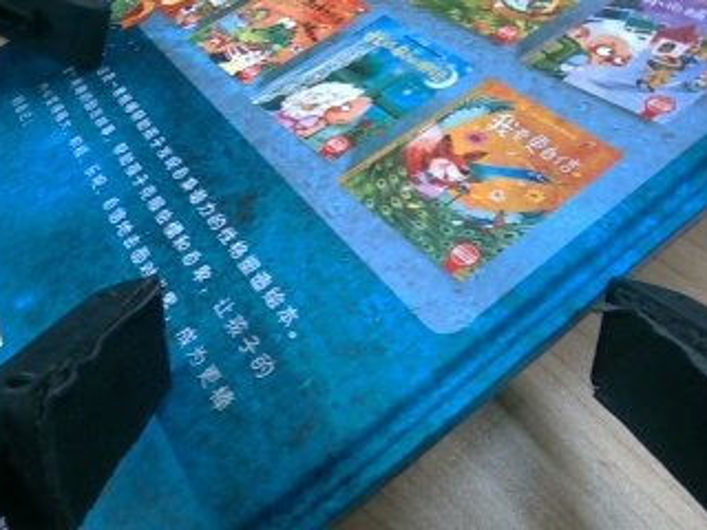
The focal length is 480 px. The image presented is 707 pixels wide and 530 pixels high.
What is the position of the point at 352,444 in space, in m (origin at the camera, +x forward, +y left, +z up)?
(0.081, 0.000, -0.031)

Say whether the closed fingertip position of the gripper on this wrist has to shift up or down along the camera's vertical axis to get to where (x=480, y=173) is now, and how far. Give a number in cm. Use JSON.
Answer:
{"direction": "up", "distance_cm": 2.6}

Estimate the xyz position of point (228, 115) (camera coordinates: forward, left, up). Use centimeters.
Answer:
(13.5, 3.6, 4.2)

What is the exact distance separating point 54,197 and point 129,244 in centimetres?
3.5

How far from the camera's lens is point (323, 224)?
0.341ft

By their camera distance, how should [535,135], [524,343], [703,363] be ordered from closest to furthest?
[703,363] < [524,343] < [535,135]

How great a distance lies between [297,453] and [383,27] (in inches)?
5.25

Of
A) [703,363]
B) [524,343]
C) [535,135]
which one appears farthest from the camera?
[535,135]

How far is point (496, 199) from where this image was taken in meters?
0.099

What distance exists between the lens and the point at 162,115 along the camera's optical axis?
0.142m

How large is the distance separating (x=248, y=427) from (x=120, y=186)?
77mm

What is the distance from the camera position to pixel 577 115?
107 mm

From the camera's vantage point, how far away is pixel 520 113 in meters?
0.112

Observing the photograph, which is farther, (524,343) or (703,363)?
(524,343)

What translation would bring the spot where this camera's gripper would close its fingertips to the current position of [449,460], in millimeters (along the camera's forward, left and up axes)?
(12, -20, -44)

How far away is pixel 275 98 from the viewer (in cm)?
13.6

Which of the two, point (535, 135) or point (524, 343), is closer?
point (524, 343)

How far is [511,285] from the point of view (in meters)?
0.089

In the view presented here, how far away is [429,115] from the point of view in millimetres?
118

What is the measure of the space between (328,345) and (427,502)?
0.058m

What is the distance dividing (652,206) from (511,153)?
29 millimetres

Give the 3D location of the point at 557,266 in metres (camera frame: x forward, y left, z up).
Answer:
(0.089, -0.038, 0.000)

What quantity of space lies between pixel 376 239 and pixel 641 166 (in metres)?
0.055

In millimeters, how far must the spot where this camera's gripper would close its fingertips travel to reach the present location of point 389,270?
18

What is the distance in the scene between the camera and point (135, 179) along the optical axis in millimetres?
125

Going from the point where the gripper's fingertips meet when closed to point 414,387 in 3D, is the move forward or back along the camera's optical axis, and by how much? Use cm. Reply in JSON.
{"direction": "back", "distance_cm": 2.8}
